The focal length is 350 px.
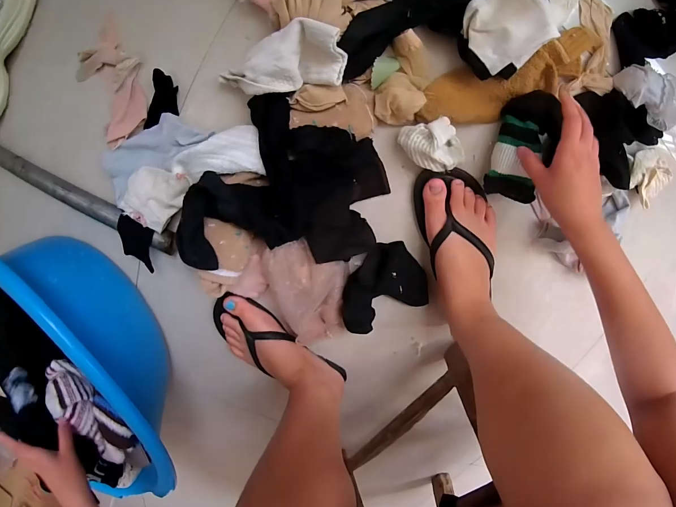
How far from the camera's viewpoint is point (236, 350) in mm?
499

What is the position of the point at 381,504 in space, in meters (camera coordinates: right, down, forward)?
(0.072, 0.600, 0.674)

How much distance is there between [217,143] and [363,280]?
240mm

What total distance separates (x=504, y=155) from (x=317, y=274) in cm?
26.6

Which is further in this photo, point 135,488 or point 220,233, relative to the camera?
point 135,488

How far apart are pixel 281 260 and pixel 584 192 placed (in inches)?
13.37

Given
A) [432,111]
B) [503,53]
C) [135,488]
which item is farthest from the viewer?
[135,488]

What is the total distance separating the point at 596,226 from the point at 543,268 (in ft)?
0.725

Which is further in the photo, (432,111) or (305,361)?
(305,361)

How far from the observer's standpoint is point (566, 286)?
0.469m

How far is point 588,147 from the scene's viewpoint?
28.3 cm

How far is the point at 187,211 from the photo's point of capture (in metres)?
0.335

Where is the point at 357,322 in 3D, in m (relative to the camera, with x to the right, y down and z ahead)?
(0.025, 0.092, 0.461)

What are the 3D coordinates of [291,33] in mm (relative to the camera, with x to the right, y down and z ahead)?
(-58, -219, 299)

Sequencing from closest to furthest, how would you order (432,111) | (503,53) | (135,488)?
(503,53) < (432,111) < (135,488)

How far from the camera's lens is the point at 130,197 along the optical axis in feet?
1.287

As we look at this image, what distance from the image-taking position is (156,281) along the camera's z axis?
49.6 centimetres

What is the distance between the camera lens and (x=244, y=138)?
0.360m

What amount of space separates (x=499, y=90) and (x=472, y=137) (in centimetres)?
7.2

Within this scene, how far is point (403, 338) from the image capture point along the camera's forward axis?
52.0 centimetres

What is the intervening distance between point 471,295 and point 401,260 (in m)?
0.097

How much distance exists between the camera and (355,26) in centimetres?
30.6
